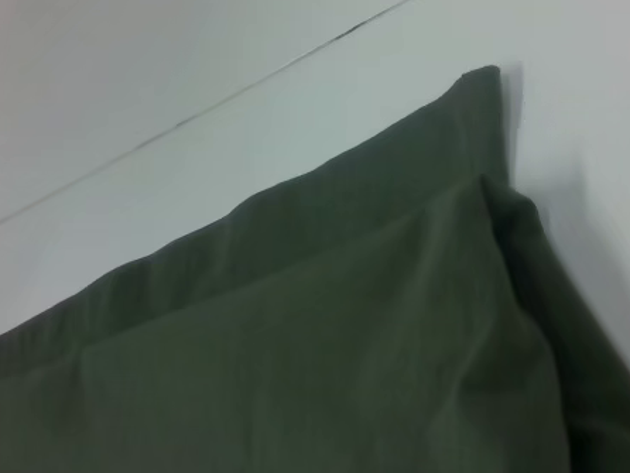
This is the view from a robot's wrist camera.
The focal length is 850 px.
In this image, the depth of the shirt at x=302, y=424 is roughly 29.0 cm.
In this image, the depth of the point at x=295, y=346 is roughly 31.3 cm.
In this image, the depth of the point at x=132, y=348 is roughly 38.1 cm.
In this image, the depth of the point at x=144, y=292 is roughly 39.6 cm.
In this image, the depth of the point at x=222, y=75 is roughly 45.8 cm.
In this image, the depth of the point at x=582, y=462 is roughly 22.1 cm.
